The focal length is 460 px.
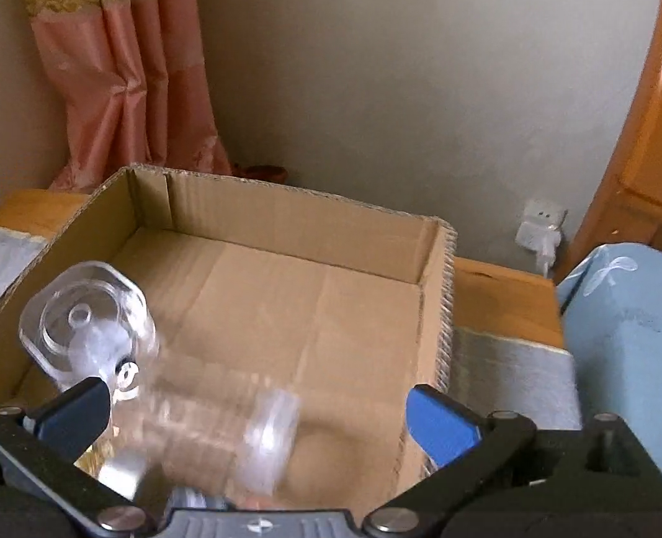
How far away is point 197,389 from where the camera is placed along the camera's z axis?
26.9 cm

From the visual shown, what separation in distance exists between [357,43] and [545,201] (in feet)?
1.551

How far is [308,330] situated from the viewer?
0.320 meters

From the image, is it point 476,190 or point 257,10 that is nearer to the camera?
point 257,10

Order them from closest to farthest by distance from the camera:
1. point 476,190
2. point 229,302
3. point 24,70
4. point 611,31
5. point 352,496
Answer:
point 352,496 < point 229,302 < point 24,70 < point 611,31 < point 476,190

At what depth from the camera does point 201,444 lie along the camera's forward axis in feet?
0.795

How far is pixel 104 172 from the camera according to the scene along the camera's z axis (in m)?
0.630

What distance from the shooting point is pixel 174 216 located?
1.188 feet

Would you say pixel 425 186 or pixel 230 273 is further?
pixel 425 186

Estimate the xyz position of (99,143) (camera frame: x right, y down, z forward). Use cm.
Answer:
(-33.7, -19.0, 60.6)

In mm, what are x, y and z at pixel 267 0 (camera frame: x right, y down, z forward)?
(-100, -494, 742)

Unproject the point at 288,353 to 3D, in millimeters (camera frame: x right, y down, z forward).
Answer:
(-28, 56, 303)

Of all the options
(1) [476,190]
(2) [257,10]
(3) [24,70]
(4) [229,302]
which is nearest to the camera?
(4) [229,302]

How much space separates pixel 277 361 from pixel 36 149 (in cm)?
61.0

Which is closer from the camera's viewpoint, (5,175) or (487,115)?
(5,175)

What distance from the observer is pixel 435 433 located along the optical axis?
0.117 meters

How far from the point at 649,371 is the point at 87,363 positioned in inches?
22.91

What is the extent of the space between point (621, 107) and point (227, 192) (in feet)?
2.424

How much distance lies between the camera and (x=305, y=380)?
289 mm

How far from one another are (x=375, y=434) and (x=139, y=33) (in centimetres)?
59.3

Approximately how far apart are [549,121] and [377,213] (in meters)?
0.608

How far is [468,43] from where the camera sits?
2.319 feet

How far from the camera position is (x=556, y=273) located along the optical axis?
81.9 cm
